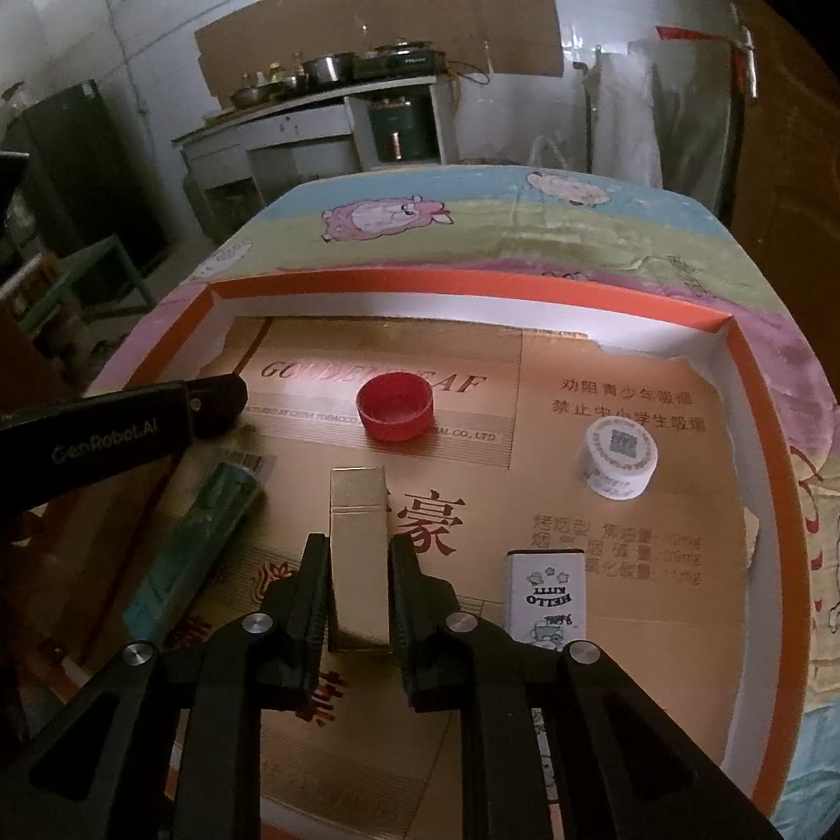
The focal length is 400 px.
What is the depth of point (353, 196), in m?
0.369
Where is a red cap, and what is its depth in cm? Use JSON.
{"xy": [393, 404], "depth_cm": 16.0}
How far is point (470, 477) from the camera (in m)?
0.140
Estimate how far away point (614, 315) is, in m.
0.153
